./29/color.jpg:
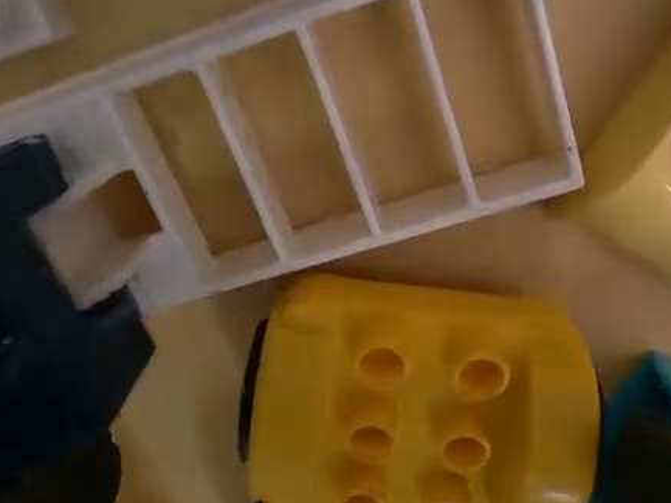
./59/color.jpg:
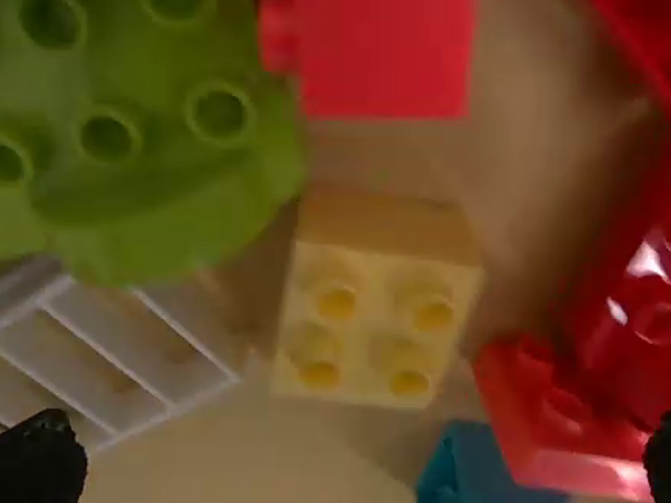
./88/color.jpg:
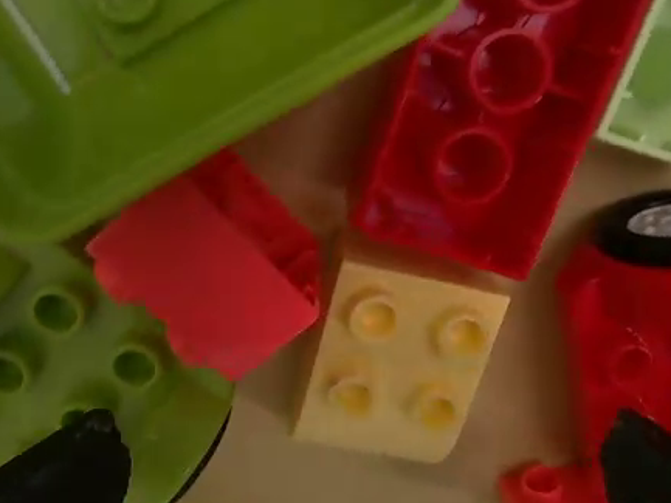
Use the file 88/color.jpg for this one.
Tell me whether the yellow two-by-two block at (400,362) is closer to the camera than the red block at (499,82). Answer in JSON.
{"answer": false}
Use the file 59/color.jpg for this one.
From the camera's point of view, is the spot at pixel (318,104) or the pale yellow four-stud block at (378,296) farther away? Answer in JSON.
{"answer": "pale yellow four-stud block at (378,296)"}
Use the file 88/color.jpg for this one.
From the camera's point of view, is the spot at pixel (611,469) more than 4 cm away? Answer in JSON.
{"answer": true}
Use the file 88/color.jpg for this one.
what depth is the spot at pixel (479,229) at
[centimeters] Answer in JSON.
{"answer_cm": 10.8}
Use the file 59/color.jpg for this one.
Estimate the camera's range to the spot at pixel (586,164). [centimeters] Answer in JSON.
{"answer_cm": 11.0}
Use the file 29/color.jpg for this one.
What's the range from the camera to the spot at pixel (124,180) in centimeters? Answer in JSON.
{"answer_cm": 10.1}
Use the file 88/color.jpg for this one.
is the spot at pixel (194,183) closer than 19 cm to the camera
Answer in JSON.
{"answer": true}
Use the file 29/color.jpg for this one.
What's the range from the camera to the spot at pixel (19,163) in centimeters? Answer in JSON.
{"answer_cm": 7.9}
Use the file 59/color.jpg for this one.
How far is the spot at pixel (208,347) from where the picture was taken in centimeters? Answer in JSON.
{"answer_cm": 12.2}
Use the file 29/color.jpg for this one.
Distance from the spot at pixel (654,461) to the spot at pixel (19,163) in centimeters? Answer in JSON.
{"answer_cm": 9.3}
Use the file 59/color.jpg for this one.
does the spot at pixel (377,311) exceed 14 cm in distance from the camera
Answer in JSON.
{"answer": false}
